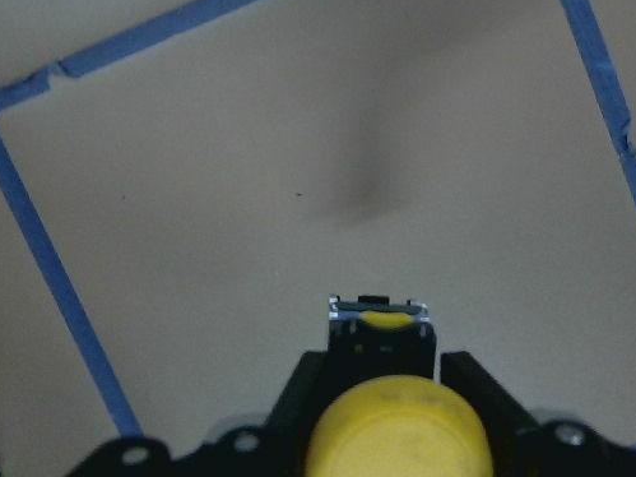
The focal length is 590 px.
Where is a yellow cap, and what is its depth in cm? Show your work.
Position in the image: (397, 425)
Edges: (316, 425), (482, 425)
Size in the image = 482 − 316 = 166 px
Actual size ≈ 3.3 cm
Depth = focal length × actual size / size in the image = 590 × 3.3 / 166 = 11.7 cm
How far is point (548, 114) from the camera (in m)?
0.232
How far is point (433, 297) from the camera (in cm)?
24.5
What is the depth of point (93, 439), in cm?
26.2
